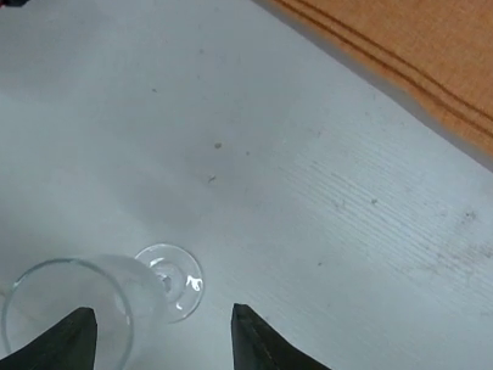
Measured from the fingertips, the cloth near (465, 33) is 34.3 cm away.
